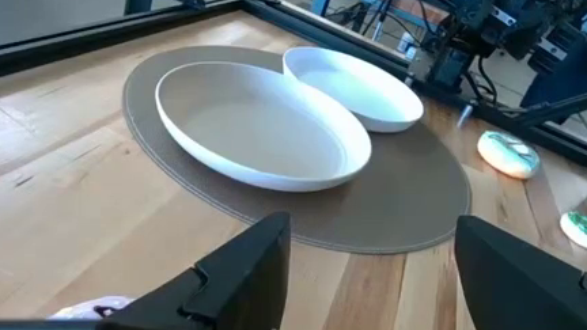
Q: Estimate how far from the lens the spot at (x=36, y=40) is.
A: About 16.8 in.
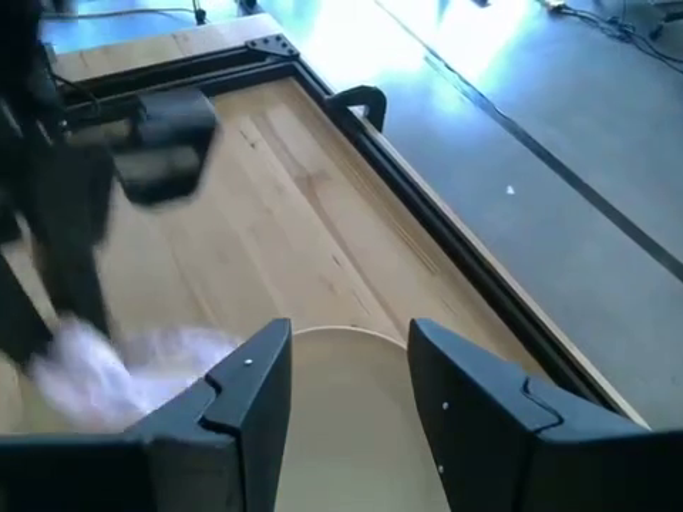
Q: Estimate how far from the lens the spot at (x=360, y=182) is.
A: About 21.5 in.
